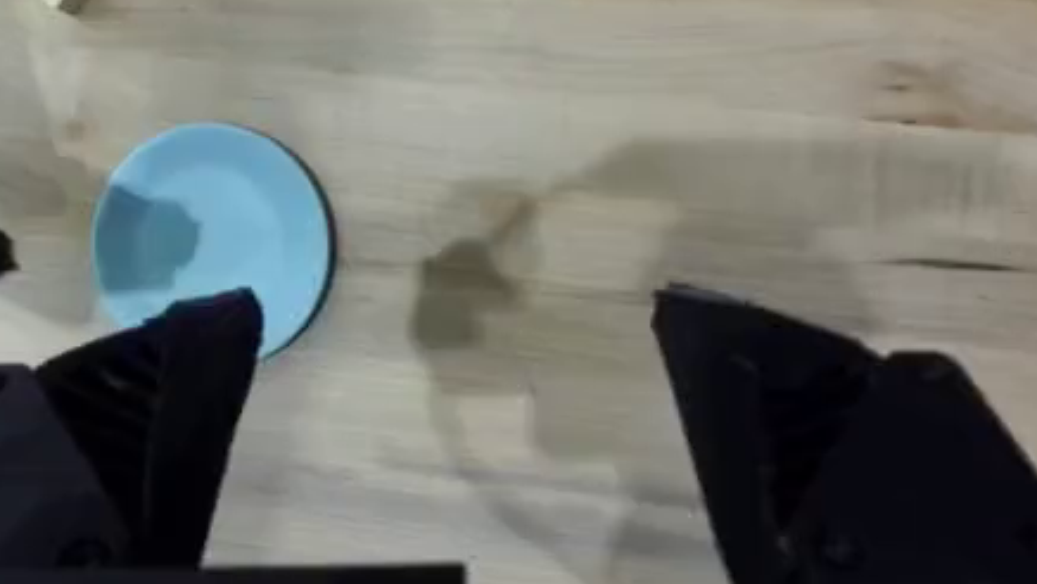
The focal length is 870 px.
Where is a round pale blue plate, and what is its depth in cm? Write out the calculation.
Pixel: (212, 214)
Endpoints: (98, 207), (332, 260)
Apparent span = sqrt((332 - 98)^2 + (260 - 207)^2) = 240 px
True span ≈ 11.5 cm
Distance from the camera = focal length * true span / apparent span = 870 * 11.5 / 240 = 41.7 cm
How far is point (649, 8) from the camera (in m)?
0.38
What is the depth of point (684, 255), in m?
0.39
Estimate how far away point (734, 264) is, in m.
0.38
